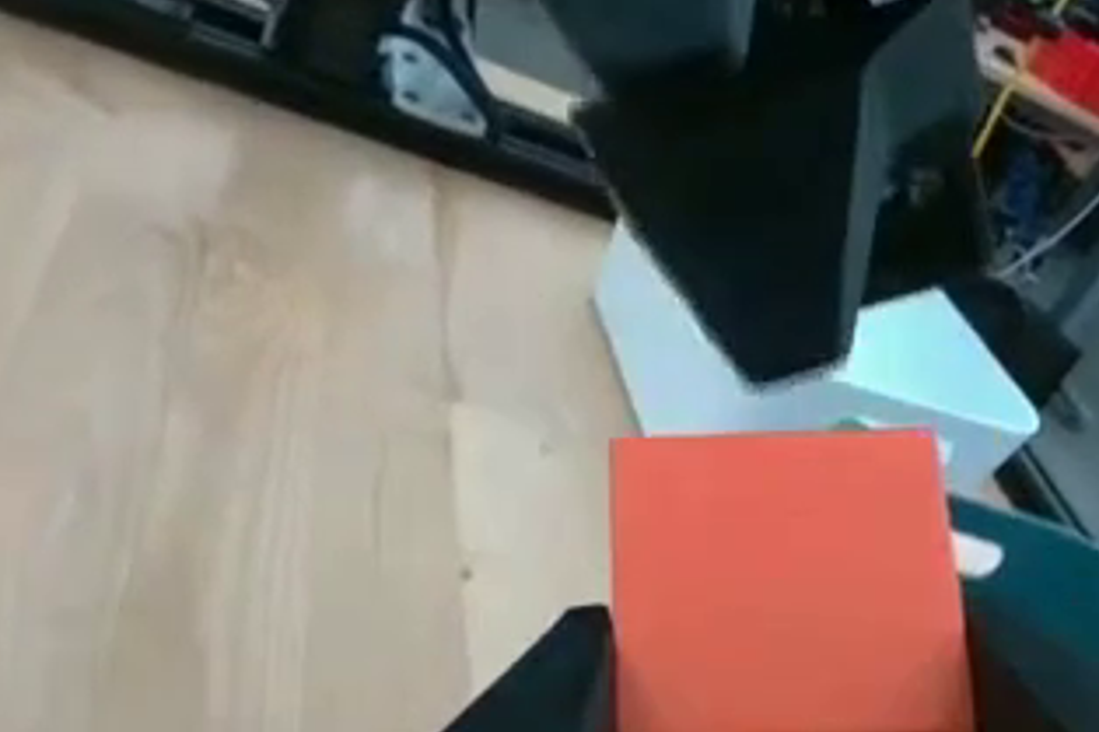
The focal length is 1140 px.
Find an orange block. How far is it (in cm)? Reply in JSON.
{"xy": [796, 600], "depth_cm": 9.7}
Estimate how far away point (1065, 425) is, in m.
3.205
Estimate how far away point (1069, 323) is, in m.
3.351
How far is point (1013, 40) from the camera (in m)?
2.522
